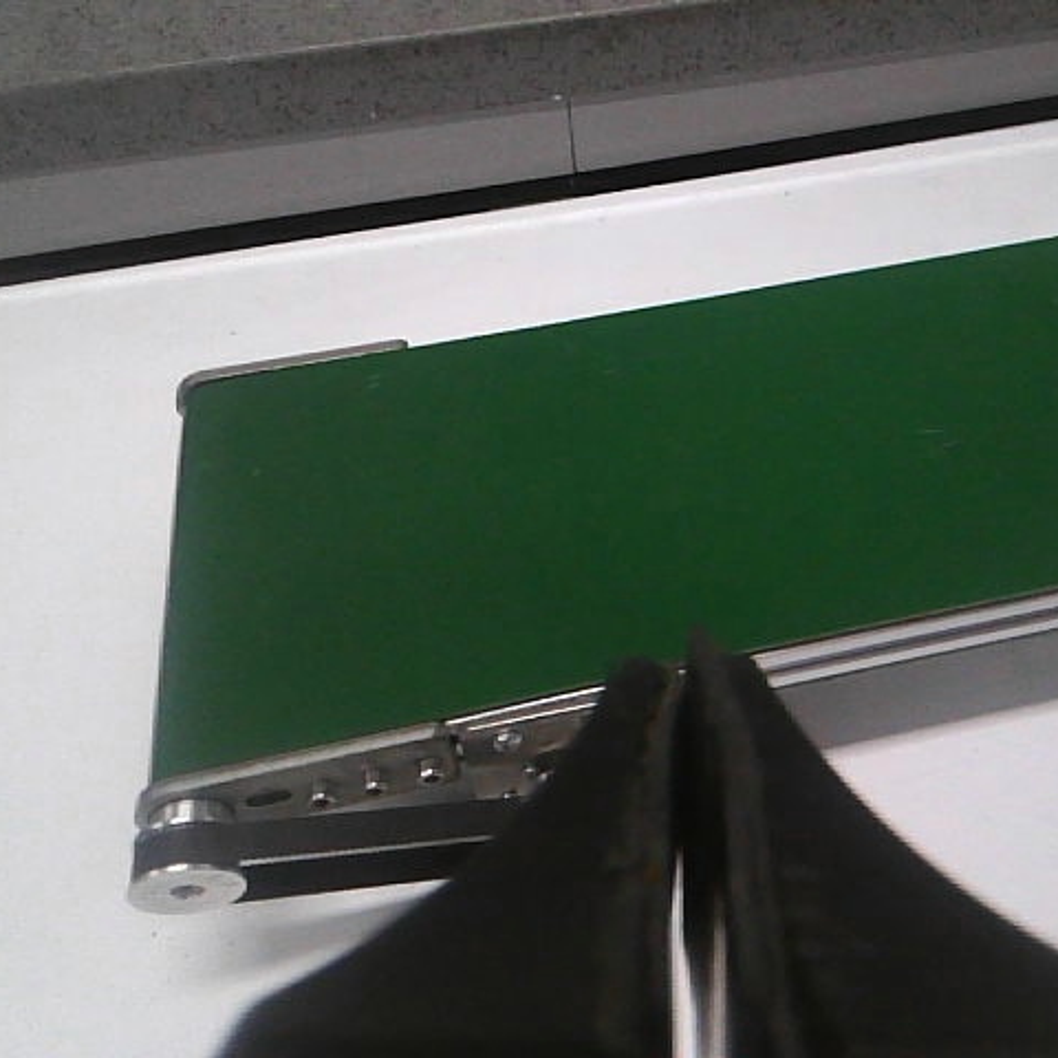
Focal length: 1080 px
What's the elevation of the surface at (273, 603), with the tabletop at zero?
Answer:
2.6 in
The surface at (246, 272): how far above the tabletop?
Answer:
0.0 in
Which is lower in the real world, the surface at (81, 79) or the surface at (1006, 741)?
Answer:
The surface at (1006, 741)
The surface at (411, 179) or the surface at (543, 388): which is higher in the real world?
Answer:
The surface at (543, 388)
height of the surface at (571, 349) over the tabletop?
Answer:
2.6 in
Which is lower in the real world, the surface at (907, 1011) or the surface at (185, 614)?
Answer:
The surface at (185, 614)
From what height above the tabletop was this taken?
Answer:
13.1 in
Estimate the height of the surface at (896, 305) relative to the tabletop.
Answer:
2.6 in
